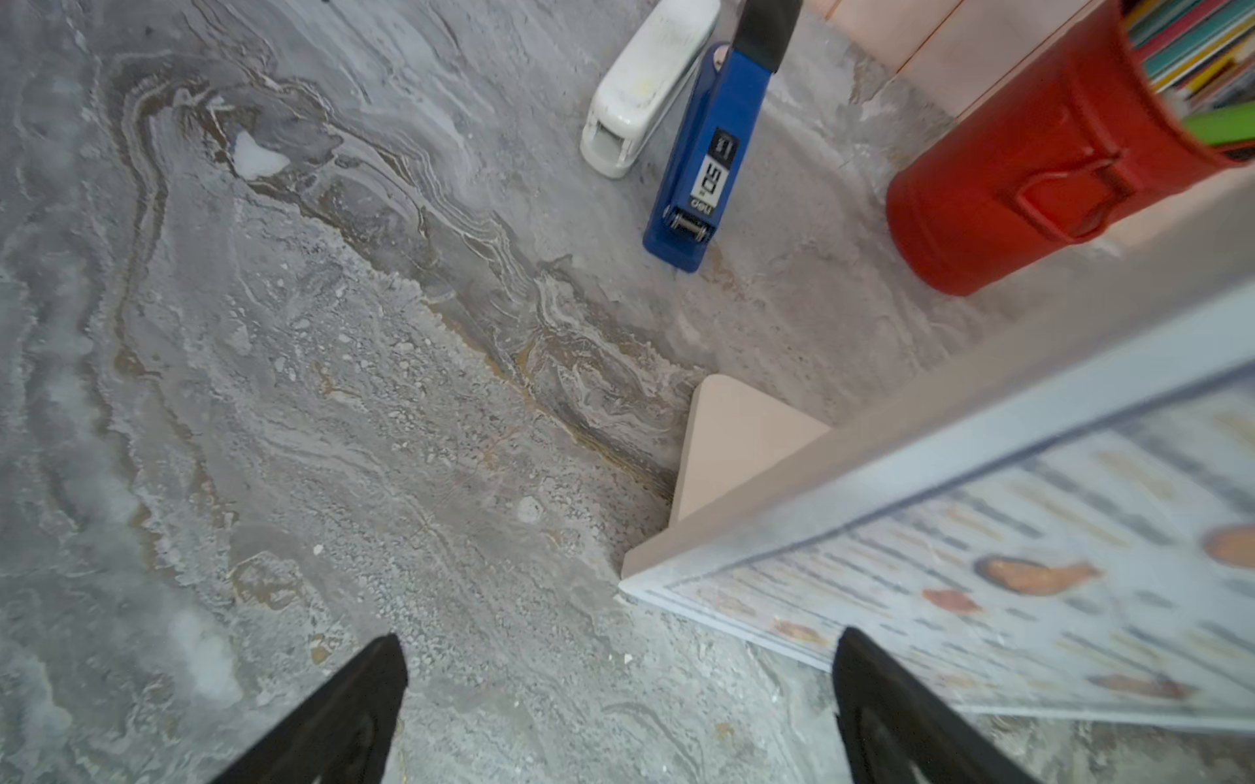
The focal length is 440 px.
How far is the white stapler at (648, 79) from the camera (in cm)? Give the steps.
Physical size ~ 3.1 cm
Opposite edges: (617, 58), (676, 97)
Size in pixels = sqrt((676 - 617)**2 + (97 - 58)**2) = 71 px
Distance from the camera = focal length * physical size / size in pixels = 440 * 3.1 / 71 = 19.2 cm
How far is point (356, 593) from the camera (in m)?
0.160
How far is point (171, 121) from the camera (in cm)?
17.8
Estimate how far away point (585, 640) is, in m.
0.178
